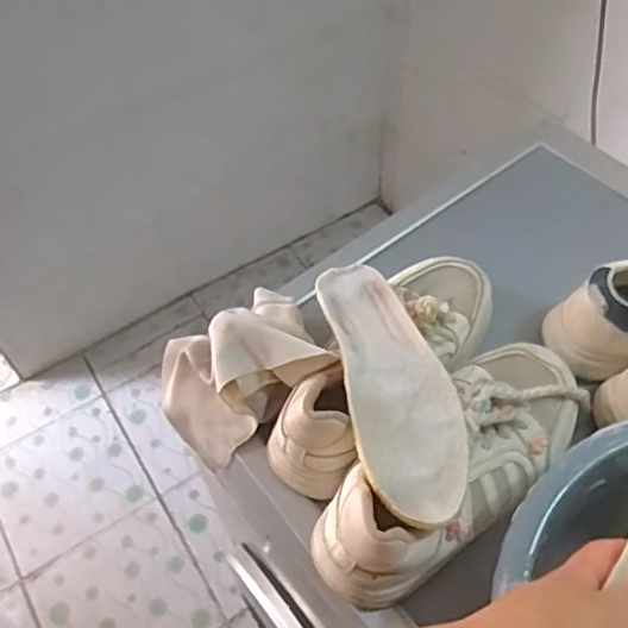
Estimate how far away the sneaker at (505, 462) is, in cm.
48.8
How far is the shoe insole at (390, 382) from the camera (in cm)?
50.3
